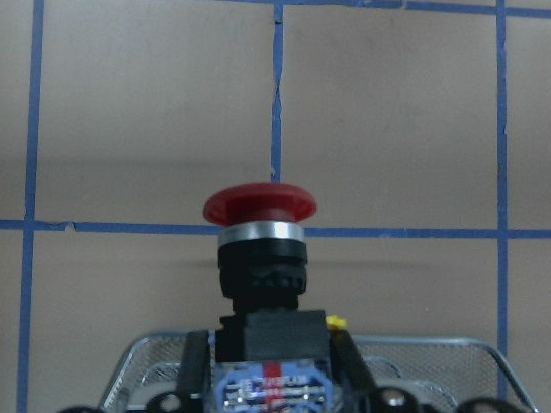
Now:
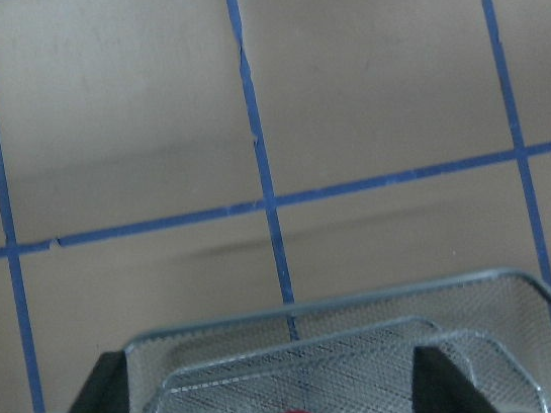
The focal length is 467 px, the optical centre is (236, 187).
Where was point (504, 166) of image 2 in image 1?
[486, 242]
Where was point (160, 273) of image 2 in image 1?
[160, 275]
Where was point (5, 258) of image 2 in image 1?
[21, 231]
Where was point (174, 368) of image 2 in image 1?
[155, 364]
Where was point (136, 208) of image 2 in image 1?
[152, 210]
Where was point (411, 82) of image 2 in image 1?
[421, 151]
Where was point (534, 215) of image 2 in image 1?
[502, 292]
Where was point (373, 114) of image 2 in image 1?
[381, 172]
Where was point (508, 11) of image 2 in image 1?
[517, 107]
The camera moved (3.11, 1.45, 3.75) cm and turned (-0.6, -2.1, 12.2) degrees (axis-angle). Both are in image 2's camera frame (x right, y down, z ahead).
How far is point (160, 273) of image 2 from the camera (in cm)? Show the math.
In image 1: (160, 275)
Lens distortion: small
With the camera's turn undone = (160, 275) rotated by (0.6, 2.1, -12.2) degrees = (197, 282)
Shift in x = 197 - 160 = 37 px
Pixels from centre = 197 - 236 = -39 px
Depth = (focal length * move right - pixels from centre * move ahead) / shift = (467 * 3.11 - (-39) * 3.75) / 37 = (1452.37 - (-146.25)) / 37 = 1598.62 / 37 = 43.2 cm
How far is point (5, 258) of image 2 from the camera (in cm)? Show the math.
In image 1: (21, 231)
Lens distortion: small
With the camera's turn undone = (21, 231) rotated by (0.6, 2.1, -12.2) degrees = (55, 267)
Shift in x = 55 - 5 = 50 px
Pixels from centre = 55 - 236 = -181 px
Depth = (focal length * move right - pixels from centre * move ahead) / shift = (467 * 3.11 - (-181) * 3.75) / 50 = (1452.37 - (-678.75)) / 50 = 2131.12 / 50 = 42.6 cm
